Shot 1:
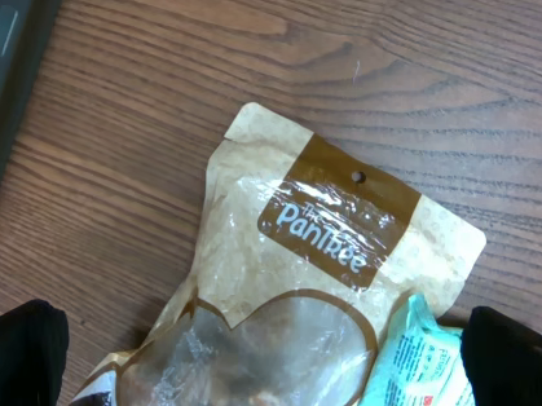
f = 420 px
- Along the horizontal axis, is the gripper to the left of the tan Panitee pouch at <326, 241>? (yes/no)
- yes
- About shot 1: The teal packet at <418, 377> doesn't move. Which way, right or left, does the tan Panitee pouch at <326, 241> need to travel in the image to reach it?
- right
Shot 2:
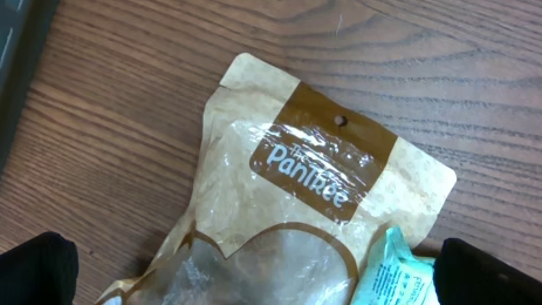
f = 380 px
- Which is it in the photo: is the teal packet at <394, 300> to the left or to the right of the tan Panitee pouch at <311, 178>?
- right
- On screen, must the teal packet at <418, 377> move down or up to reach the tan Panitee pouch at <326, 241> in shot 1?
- up
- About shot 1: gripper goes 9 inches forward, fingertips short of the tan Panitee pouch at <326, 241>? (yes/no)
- no
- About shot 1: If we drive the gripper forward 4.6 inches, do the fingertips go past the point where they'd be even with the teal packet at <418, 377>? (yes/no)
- yes
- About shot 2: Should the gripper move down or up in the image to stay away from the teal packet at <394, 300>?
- up
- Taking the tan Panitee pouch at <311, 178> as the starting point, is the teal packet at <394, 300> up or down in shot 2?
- down
